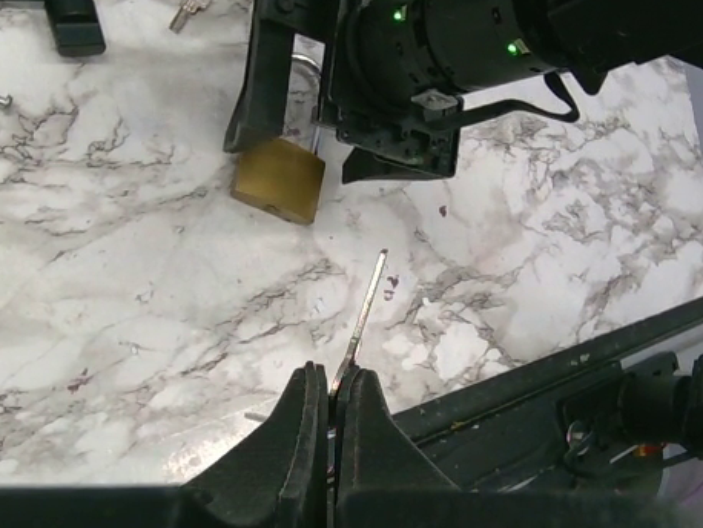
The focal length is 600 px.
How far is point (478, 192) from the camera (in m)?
0.505
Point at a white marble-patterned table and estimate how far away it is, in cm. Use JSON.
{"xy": [56, 315], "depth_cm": 31.6}
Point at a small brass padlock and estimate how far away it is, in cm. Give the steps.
Pixel: (278, 181)
Edges: (239, 159), (323, 179)
Span in the image = sqrt((323 - 239)^2 + (179 - 159)^2) = 86 px
True span: about 5.7 cm
Distance = focal length * true span / span in the image = 600 * 5.7 / 86 = 39.8 cm
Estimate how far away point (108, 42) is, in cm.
34.5
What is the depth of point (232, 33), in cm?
39.1
